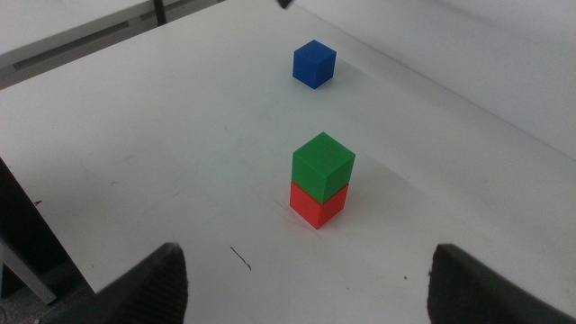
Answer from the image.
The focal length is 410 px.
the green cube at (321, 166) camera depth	44.1 centimetres
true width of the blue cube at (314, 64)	8.0 centimetres
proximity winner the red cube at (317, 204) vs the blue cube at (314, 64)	the red cube
